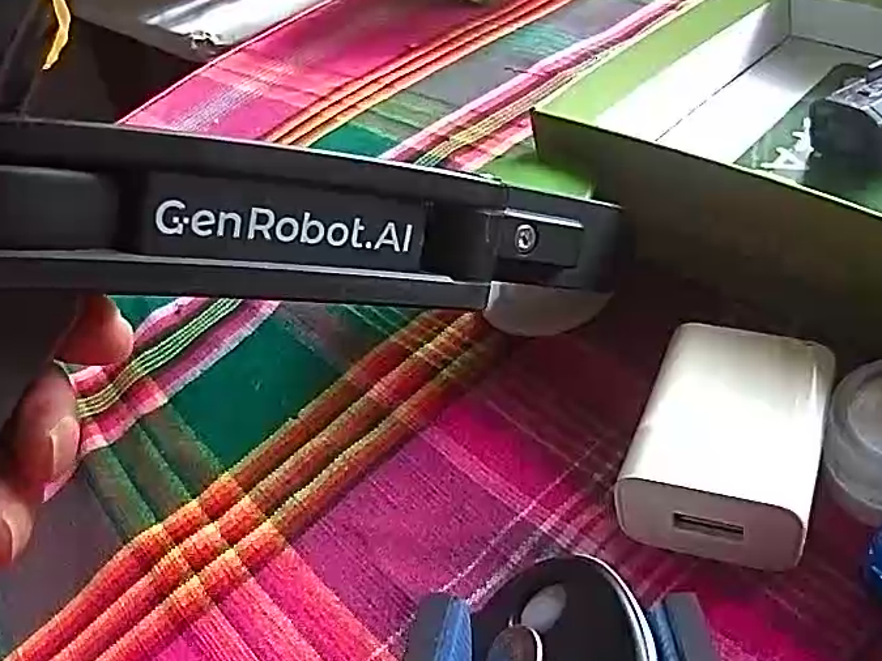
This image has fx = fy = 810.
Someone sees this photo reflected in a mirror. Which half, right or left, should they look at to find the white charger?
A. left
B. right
A.
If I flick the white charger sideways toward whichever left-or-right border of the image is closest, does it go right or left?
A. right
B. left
A.
